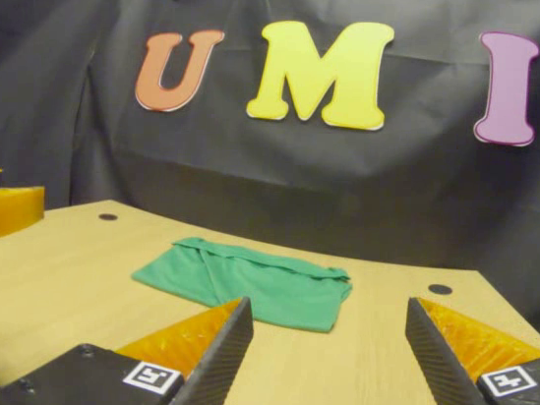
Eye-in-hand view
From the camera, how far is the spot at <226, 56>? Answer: The depth is 80.1 centimetres.
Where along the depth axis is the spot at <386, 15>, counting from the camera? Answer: The depth is 62.1 centimetres.
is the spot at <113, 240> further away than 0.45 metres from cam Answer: yes
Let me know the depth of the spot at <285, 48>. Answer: It's about 72.7 centimetres away.
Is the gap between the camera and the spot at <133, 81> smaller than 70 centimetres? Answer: no
